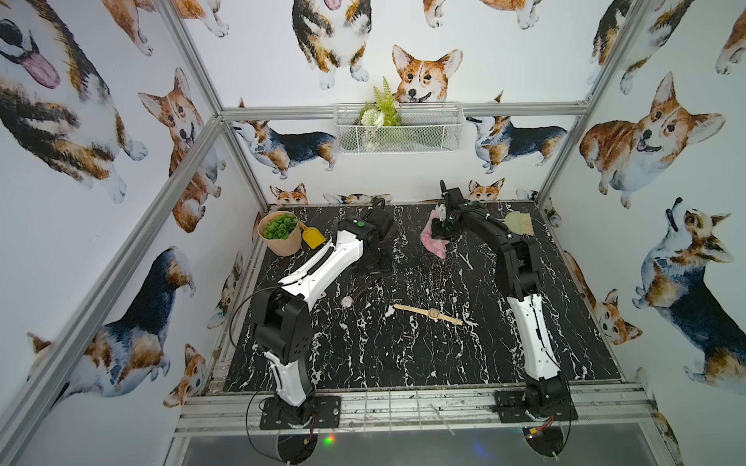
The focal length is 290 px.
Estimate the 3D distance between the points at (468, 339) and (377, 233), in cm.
48.2
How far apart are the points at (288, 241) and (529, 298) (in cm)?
75.4
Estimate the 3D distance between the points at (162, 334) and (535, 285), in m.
0.89
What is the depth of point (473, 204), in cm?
85.0
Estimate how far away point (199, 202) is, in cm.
83.7
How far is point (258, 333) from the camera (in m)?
0.50
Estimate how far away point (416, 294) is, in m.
0.97
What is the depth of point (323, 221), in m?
1.19
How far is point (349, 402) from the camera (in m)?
0.78
